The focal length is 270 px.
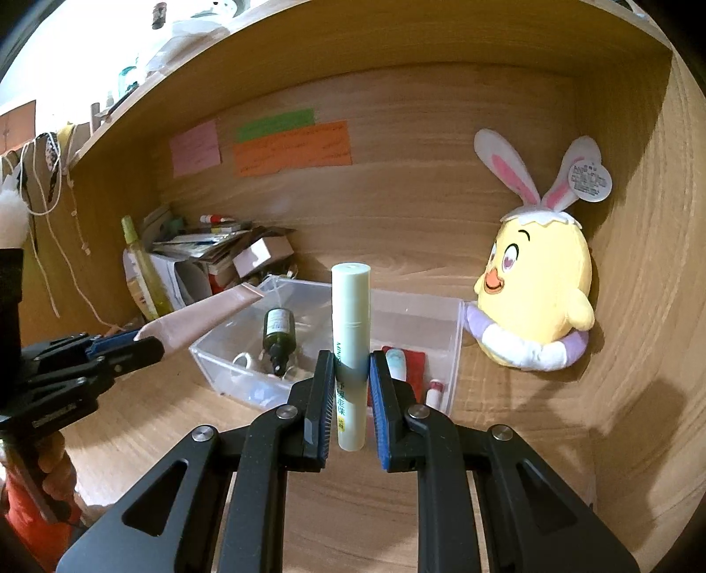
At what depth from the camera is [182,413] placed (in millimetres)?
267

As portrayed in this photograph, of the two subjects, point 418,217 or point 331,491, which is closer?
point 331,491

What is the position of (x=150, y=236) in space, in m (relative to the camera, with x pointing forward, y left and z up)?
(0.422, 0.385, 0.109)

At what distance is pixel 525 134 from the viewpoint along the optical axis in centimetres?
24.5

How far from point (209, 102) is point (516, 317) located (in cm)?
45.5

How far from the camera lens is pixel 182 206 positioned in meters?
0.489

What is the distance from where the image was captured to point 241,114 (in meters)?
0.350

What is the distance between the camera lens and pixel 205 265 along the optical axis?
0.392 metres

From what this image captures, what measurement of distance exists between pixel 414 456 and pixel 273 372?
0.254 m

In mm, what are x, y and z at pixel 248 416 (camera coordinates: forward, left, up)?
(266, 111, -138)

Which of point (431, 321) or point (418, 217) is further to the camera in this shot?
point (418, 217)

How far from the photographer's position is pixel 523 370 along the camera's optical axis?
26.6cm

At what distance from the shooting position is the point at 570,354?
0.185 metres

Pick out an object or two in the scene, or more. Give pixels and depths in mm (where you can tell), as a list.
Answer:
- dark green bottle [278, 331]: 312 mm
- yellow chick toy [536, 300]: 207 mm
- white roll [244, 362]
- pale green stick [351, 348]: 111 mm

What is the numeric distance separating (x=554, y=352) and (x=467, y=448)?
0.199 metres

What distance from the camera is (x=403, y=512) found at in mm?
165

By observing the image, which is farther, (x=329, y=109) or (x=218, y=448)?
(x=329, y=109)

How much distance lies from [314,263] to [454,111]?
32.2 centimetres
